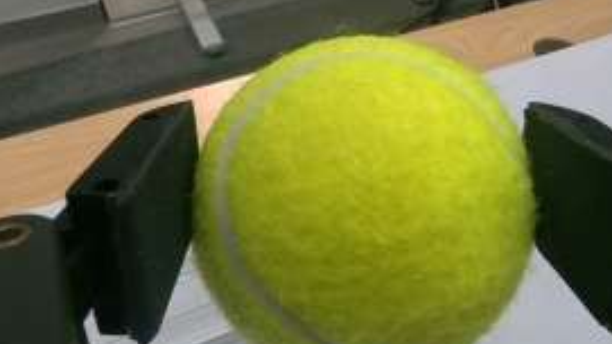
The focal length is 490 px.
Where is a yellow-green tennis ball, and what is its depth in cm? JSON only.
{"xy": [364, 193], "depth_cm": 8.3}
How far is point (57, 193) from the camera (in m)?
0.34
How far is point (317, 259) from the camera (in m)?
0.08
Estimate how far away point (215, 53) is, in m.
1.50
